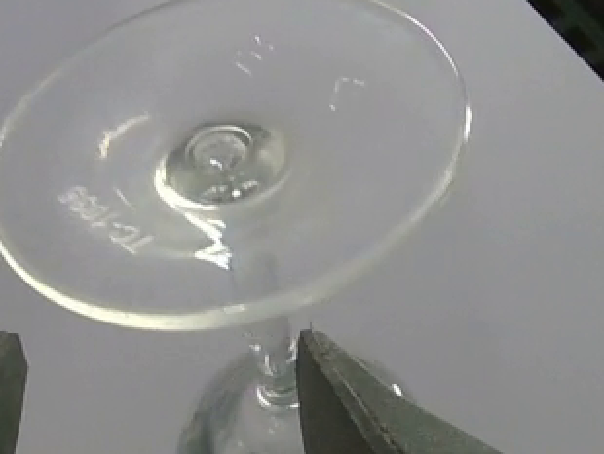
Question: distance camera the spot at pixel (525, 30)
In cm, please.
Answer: 67.0 centimetres or so.

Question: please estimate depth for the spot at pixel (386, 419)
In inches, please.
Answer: 3.9 inches or so.

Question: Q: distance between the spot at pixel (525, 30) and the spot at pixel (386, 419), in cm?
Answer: My estimate is 62.5 centimetres.

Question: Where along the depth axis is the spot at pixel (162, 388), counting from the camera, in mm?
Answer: The camera is 617 millimetres from the spot at pixel (162, 388).

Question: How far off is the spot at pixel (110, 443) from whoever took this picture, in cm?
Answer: Looks like 61.0 centimetres.

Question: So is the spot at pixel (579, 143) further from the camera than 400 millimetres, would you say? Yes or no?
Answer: Yes

